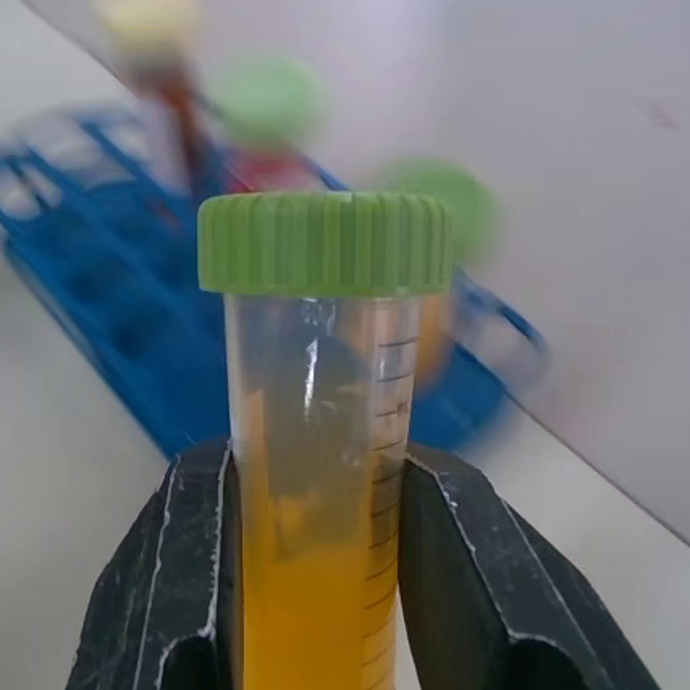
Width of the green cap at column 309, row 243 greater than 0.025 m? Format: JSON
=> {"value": false}
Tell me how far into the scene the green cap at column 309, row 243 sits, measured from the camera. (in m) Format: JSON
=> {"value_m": 0.076}
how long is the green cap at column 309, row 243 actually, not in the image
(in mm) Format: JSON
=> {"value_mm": 32}
